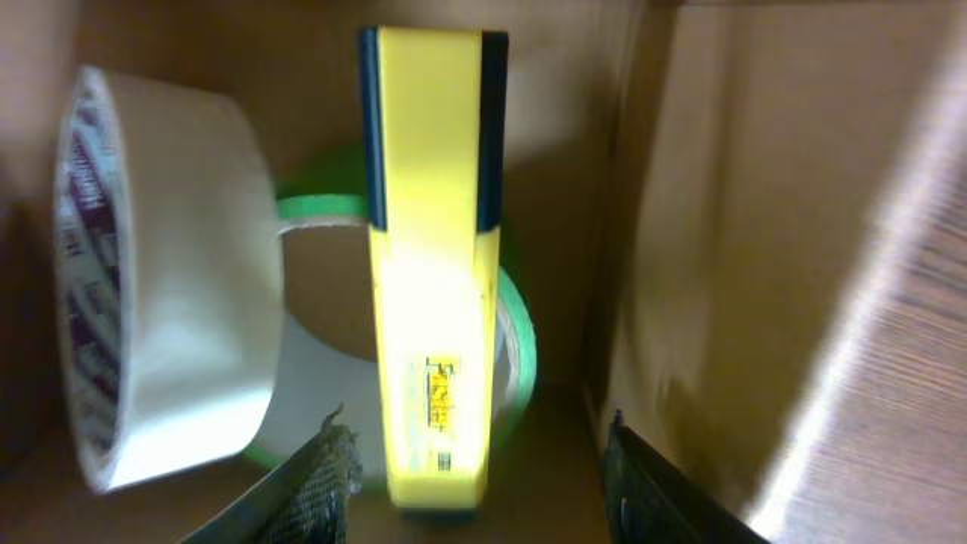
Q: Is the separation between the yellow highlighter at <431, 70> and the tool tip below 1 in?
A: no
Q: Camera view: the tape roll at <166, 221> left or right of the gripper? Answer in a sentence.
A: To line up with the tape roll at <166, 221>, the gripper must shift left.
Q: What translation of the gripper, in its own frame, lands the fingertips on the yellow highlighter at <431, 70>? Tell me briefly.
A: It's 0.3 in left, 2.7 in up and 0.2 in forward.
